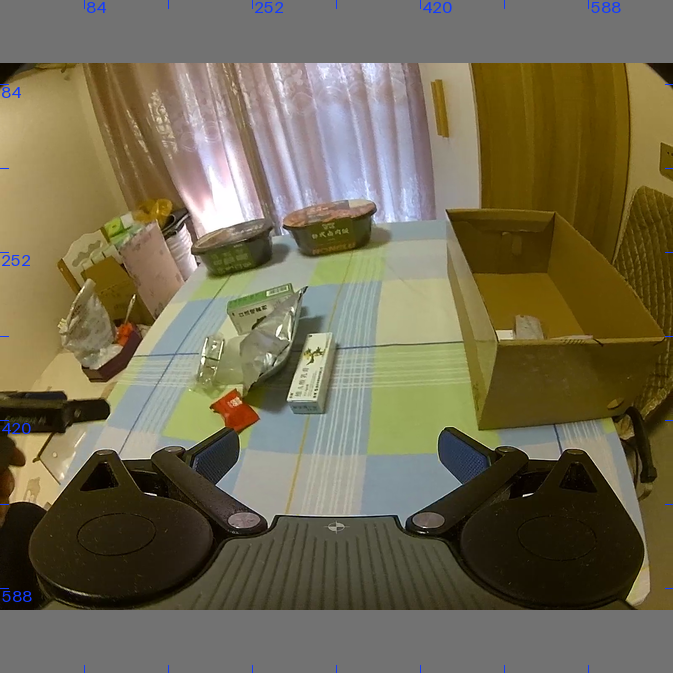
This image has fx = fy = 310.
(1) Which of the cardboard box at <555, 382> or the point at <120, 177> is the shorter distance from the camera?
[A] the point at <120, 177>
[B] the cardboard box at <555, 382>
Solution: [B]
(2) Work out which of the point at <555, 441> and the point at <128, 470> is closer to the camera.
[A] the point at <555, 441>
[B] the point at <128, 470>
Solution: [B]
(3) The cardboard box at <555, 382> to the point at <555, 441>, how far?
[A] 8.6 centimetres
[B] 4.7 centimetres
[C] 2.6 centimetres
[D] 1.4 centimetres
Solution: [A]
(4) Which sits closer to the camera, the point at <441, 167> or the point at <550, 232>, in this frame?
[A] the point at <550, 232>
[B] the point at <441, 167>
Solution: [A]
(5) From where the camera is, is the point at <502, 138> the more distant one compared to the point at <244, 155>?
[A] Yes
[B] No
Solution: [B]
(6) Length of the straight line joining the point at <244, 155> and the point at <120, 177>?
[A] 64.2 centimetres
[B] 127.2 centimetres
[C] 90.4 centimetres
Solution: [C]
